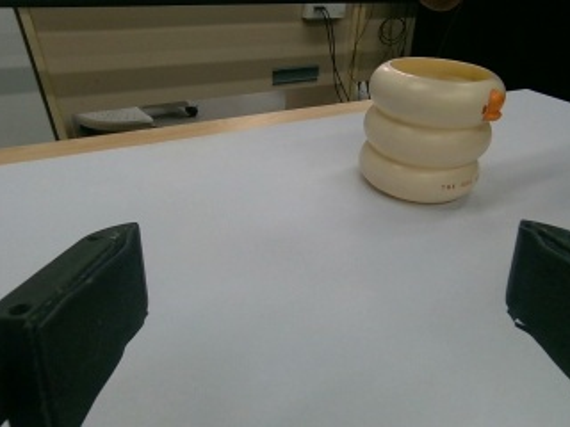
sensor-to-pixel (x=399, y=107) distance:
28.3 centimetres
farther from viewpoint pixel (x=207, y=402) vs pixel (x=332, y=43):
Pixel (x=332, y=43)
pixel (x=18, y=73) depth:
112.4 centimetres
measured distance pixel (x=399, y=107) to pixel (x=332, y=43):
141.6 centimetres
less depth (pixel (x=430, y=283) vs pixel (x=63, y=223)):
Pixel (x=430, y=283)
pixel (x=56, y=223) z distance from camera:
28.1 centimetres
